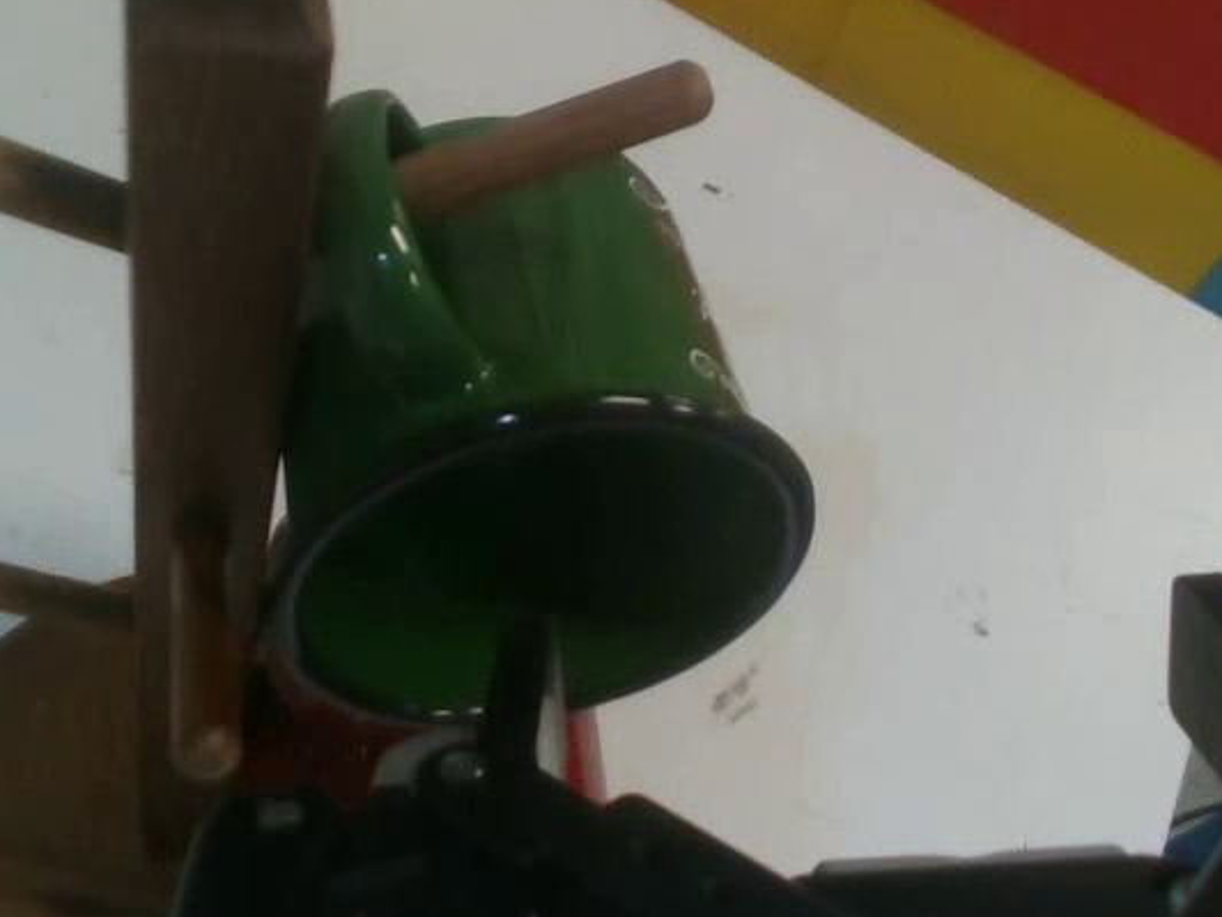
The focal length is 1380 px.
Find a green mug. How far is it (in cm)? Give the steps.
Position in the image: (515, 428)
Edges: (293, 393), (797, 460)
Size in the image = √((797 − 293)² + (460 − 393)²) = 508 px
Real size ≈ 8.2 cm
Distance from the camera = focal length × real size / size in the image = 1380 × 8.2 / 508 = 22.3 cm
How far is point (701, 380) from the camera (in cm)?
21.8
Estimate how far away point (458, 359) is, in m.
0.20
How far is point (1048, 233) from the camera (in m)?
0.67
